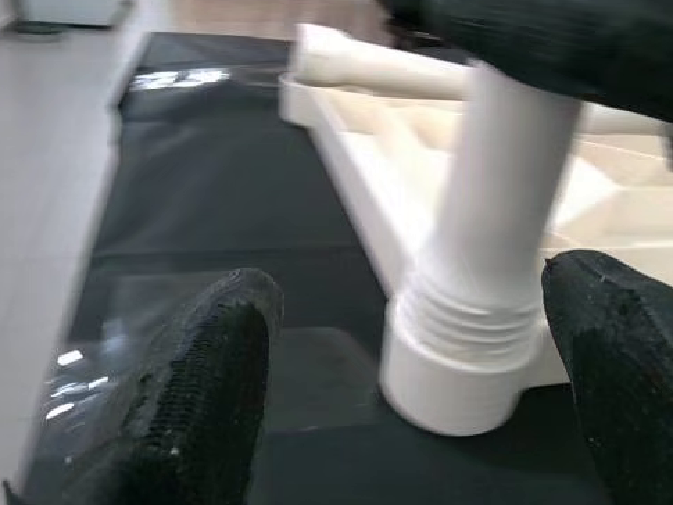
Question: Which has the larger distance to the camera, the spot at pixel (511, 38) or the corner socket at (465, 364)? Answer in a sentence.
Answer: The corner socket at (465, 364) is further away.

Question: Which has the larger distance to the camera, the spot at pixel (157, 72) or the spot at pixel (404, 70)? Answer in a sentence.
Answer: The spot at pixel (157, 72) is further away.

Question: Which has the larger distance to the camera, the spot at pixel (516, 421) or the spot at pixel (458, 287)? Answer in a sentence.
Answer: The spot at pixel (516, 421) is further away.

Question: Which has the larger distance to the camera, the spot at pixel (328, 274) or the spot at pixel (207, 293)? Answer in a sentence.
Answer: The spot at pixel (328, 274) is further away.

